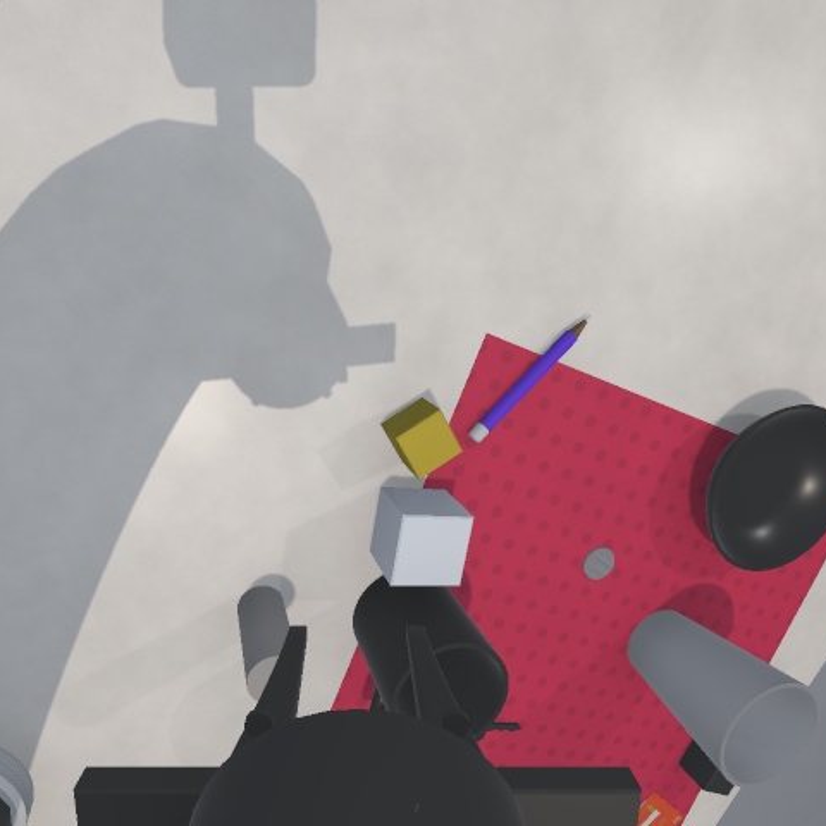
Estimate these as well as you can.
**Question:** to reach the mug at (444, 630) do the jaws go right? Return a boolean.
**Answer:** true

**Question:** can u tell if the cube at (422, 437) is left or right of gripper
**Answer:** right

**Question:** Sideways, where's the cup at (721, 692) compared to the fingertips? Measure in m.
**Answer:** right by 0.230

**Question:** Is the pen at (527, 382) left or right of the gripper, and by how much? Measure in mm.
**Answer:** right by 105

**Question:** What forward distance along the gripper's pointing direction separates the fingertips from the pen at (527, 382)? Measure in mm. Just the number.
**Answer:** 205

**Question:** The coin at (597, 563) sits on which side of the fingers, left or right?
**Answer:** right

